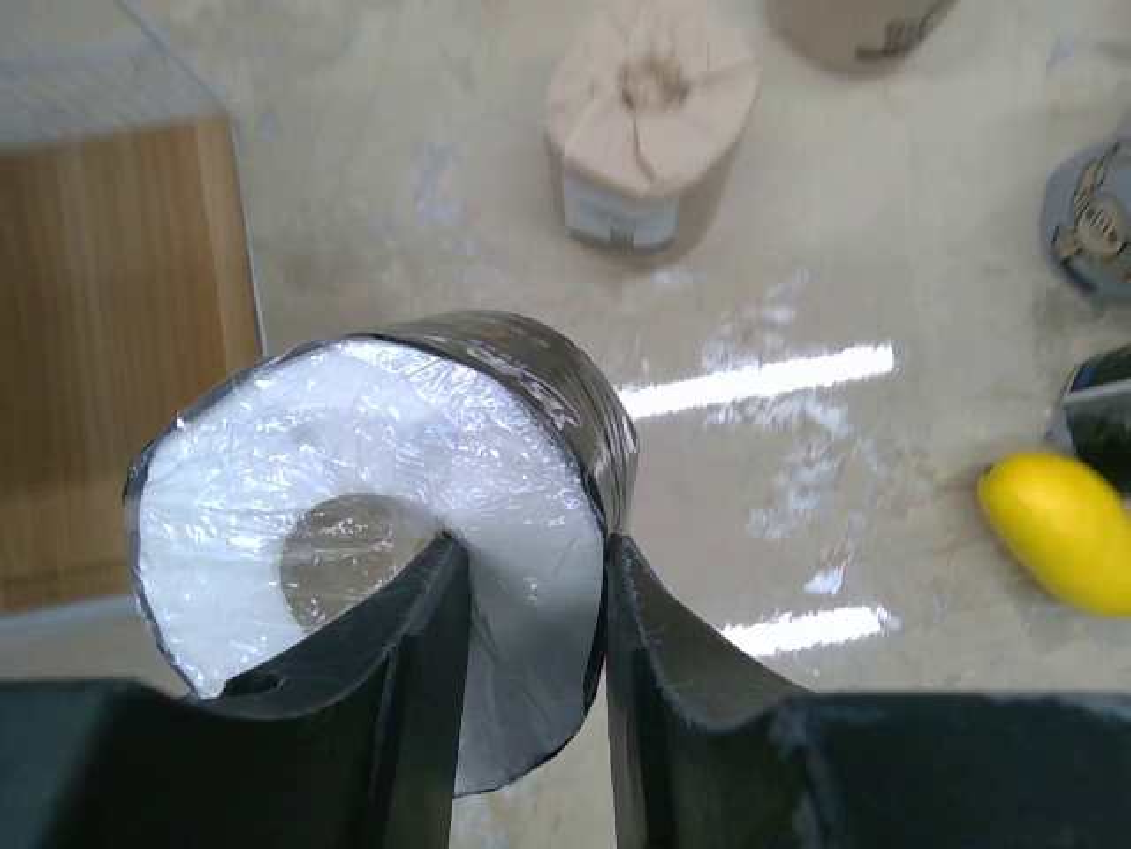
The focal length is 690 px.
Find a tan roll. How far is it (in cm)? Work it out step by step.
Position in the image: (649, 98)
Opposite edges: (548, 87), (733, 152)
Size in the image = √((733 − 548)² + (152 − 87)²) = 196 px
Real size ≈ 9.6 cm
Depth = focal length × real size ÷ size in the image = 690 × 9.6 ÷ 196 = 33.8 cm
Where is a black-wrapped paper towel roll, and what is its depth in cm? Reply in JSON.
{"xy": [288, 494], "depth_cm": 13.1}
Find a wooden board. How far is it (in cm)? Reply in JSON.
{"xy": [128, 299], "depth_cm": 42.5}
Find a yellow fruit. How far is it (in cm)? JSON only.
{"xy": [1057, 517], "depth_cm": 37.2}
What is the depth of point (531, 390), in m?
0.133
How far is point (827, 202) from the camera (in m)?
0.444
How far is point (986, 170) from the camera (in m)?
0.446
